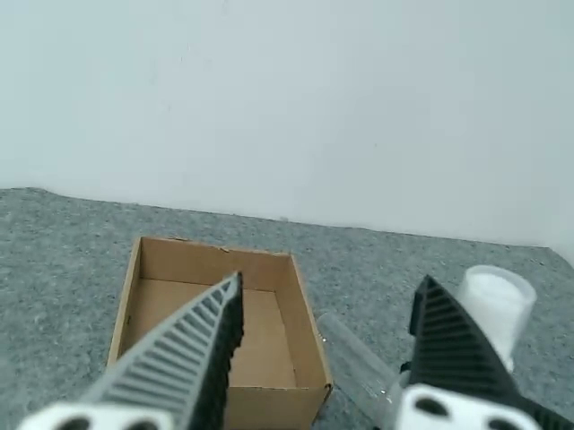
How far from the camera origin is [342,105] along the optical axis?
0.565 meters

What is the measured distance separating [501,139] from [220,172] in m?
0.441

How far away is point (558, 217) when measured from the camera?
2.453ft

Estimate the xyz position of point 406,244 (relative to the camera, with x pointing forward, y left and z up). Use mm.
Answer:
(660, -195, -42)

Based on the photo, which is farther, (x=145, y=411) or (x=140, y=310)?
(x=140, y=310)

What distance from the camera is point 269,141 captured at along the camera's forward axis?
0.583m

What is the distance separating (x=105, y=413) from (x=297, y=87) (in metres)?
0.516

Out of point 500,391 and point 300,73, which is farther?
point 300,73

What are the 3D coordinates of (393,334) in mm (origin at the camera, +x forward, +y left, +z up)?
(464, -122, -133)

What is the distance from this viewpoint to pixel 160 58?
48.7 cm

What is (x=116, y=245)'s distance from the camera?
19.82 inches

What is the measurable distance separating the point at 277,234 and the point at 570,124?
0.494 m

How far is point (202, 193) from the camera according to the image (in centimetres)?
62.3

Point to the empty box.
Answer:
[134, 296]

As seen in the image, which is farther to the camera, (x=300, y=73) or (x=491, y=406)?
(x=300, y=73)

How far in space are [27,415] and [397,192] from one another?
562 millimetres

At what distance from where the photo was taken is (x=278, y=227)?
24.24 inches

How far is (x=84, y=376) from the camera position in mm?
336
